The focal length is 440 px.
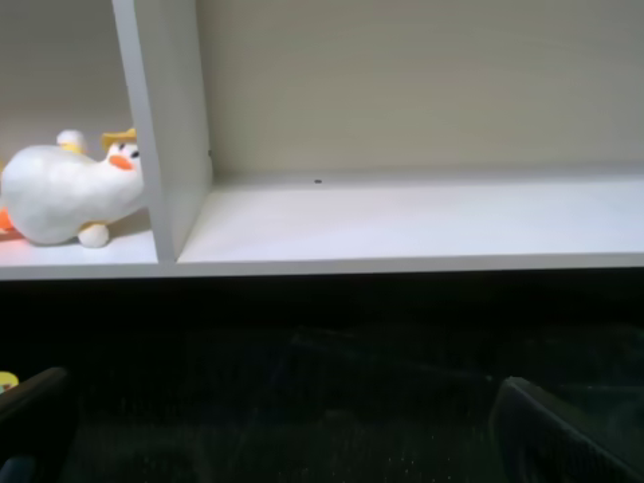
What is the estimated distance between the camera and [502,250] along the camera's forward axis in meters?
0.33

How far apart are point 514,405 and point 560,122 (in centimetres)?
48.2

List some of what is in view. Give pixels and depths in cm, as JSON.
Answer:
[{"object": "white duck plush", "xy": [59, 195], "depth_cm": 31.5}, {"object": "white shelf", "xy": [435, 220], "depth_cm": 37.7}]

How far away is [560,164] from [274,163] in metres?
0.32

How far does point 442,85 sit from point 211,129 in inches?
9.71

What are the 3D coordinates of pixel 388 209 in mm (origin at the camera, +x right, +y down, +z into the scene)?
(58, -28, 399)

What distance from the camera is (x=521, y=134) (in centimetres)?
49.5

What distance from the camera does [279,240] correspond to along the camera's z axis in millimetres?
344

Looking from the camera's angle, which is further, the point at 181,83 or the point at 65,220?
the point at 181,83

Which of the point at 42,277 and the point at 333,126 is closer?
the point at 42,277

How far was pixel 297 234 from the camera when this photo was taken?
35.4 cm

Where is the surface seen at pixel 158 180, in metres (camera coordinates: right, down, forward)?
(-0.110, -0.041, 0.289)

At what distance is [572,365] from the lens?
1.164ft

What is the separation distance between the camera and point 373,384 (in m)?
0.34

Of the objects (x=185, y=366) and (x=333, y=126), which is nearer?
(x=185, y=366)

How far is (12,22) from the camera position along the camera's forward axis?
0.39m

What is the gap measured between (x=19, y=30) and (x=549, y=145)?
0.55 metres

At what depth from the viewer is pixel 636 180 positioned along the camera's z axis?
0.46 metres
